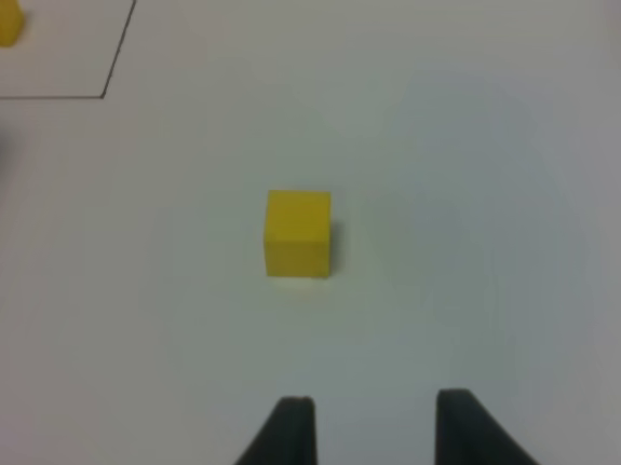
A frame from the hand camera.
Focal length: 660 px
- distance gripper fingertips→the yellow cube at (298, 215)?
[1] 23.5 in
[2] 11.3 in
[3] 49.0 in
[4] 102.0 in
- [2] 11.3 in
